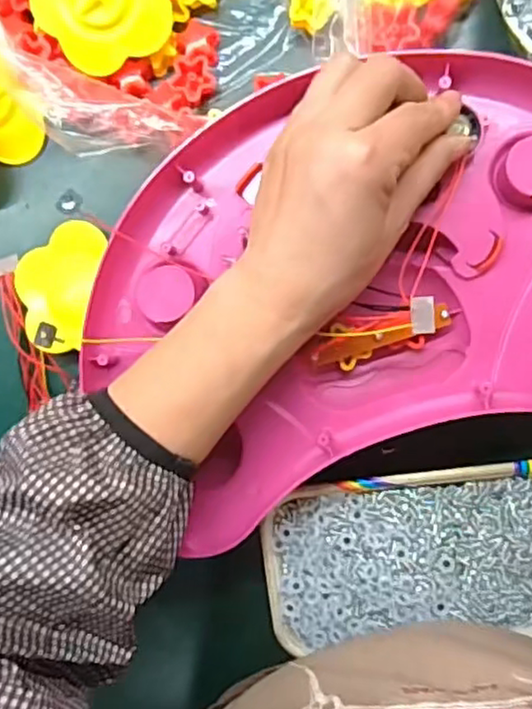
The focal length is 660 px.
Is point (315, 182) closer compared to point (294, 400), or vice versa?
point (315, 182)

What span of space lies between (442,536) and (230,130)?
260 mm

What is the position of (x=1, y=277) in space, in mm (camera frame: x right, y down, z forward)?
(-168, -47, 423)

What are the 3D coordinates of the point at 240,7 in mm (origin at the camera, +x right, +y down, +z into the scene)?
(-15, -205, 404)

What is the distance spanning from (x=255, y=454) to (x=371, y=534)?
3.31 inches

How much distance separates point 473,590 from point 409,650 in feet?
0.197

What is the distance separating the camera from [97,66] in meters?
0.396

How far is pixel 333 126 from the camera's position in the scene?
0.977 feet

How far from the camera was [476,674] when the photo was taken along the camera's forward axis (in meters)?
0.298

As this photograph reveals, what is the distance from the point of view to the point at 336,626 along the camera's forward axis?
0.384 meters

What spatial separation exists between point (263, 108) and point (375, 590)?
28.2 cm

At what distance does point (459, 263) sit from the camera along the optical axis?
0.356 metres

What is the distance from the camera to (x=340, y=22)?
37.4cm

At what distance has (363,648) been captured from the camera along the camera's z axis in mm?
359

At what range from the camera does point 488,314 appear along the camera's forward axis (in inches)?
14.06

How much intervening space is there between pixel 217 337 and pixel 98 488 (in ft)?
0.289

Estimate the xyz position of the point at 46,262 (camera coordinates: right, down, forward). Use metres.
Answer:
(-0.138, -0.056, 0.418)

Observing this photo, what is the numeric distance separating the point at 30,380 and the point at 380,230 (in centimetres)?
24.6

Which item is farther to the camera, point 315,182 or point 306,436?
point 306,436

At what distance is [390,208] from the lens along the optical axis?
0.316 meters
